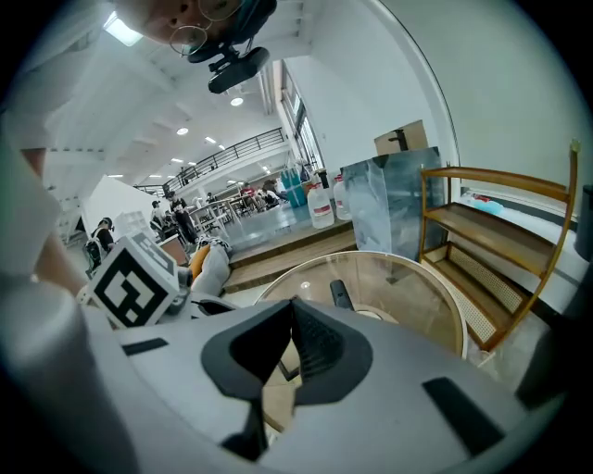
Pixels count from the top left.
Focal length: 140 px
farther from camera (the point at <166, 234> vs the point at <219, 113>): The point at <219, 113>
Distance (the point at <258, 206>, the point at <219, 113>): 4.74 metres
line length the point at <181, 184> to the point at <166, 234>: 5.38 metres
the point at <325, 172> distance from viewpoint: 1.87 metres
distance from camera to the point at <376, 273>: 0.49 metres
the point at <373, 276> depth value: 0.50 metres
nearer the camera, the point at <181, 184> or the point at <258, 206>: The point at <258, 206>
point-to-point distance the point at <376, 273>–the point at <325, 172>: 1.72 metres
